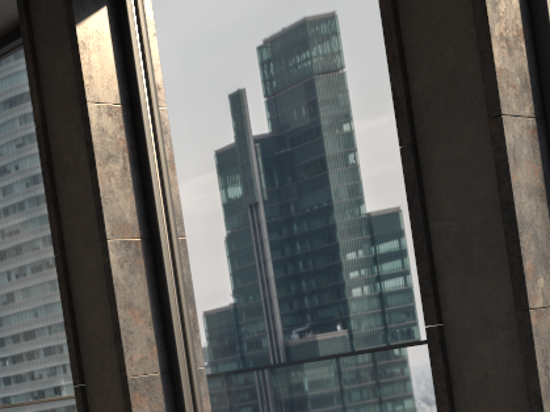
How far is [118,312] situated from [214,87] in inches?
40.3

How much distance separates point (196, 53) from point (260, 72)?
38 cm

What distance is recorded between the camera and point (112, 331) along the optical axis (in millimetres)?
5036

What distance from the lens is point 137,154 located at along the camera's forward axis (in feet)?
17.2

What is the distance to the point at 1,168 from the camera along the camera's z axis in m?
6.02

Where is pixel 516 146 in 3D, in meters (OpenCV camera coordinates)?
(0.74, -0.17, 3.81)

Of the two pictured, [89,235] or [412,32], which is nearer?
[412,32]

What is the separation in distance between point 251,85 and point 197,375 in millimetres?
1247

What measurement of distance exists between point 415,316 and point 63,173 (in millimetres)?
1817

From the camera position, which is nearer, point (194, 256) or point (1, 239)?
point (194, 256)

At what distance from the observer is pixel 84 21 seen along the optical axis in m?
5.19

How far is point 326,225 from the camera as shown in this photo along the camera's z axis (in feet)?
15.1

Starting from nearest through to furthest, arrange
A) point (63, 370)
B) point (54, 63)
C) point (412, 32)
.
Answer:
point (412, 32), point (54, 63), point (63, 370)

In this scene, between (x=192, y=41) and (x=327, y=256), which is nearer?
(x=327, y=256)

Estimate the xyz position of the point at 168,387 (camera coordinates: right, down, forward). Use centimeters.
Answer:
(-46, 79, 509)

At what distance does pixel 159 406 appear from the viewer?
5.03 metres

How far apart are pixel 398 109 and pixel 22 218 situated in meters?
2.54

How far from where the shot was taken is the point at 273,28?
4795 mm

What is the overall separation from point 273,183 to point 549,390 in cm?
154

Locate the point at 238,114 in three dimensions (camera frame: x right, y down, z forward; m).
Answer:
(-0.16, -0.37, 4.91)

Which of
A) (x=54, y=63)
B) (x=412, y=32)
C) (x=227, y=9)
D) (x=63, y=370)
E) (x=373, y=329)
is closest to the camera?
(x=412, y=32)

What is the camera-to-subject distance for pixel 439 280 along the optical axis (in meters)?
3.94

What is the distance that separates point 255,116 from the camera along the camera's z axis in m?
4.85
